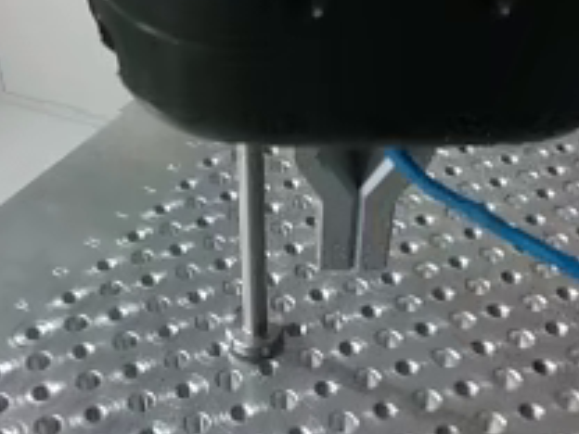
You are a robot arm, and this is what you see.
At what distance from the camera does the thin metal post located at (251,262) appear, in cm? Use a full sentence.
Along the camera's viewing axis, the thin metal post located at (251,262) is 26.5 centimetres out.

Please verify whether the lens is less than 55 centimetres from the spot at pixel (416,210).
yes

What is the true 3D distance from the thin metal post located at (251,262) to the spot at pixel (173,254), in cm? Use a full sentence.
A string stretched from the thin metal post located at (251,262) to the spot at pixel (173,254) would measure 7.3 centimetres.

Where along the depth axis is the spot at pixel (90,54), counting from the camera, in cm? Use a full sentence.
The estimated depth of the spot at pixel (90,54) from the camera is 162.3 centimetres.

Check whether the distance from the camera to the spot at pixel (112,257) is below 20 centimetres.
no

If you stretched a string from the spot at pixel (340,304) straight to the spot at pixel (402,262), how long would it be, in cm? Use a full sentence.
Taking depth into account, the spot at pixel (340,304) and the spot at pixel (402,262) are 3.3 centimetres apart.

